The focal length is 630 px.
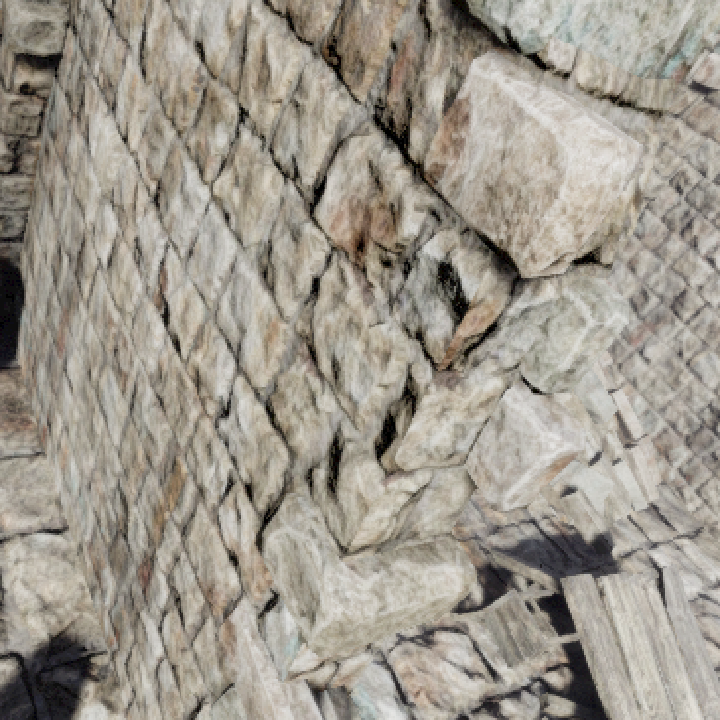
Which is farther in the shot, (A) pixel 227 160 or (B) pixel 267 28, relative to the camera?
(A) pixel 227 160

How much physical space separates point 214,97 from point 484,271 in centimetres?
190

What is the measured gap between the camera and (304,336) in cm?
257

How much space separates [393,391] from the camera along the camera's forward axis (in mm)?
2217

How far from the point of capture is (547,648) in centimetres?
656

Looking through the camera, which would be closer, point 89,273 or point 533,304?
point 533,304

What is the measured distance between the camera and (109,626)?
4.58 metres

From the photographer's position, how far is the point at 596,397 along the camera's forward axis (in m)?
10.3

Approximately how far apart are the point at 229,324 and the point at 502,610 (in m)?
5.17

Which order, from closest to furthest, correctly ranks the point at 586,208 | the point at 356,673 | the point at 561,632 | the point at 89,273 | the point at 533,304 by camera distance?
the point at 586,208
the point at 533,304
the point at 356,673
the point at 89,273
the point at 561,632

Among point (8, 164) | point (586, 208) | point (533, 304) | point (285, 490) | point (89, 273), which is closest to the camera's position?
point (586, 208)

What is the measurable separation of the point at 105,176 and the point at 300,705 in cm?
342

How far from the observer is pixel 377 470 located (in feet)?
7.50

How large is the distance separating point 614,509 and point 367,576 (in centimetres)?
821

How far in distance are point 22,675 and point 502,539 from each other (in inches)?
226

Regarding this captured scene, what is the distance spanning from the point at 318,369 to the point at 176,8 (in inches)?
90.0

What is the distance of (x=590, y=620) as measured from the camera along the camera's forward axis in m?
6.65

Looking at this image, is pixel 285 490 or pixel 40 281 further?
pixel 40 281

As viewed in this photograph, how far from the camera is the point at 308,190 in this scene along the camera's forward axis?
8.35 ft

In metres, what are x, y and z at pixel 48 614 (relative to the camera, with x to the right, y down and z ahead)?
(-2.52, 2.06, 4.64)

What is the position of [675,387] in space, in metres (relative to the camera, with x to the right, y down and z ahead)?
(5.02, 0.52, 11.12)

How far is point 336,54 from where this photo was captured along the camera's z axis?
96.3 inches

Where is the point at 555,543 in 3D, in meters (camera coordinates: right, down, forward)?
(2.51, 2.45, 8.58)
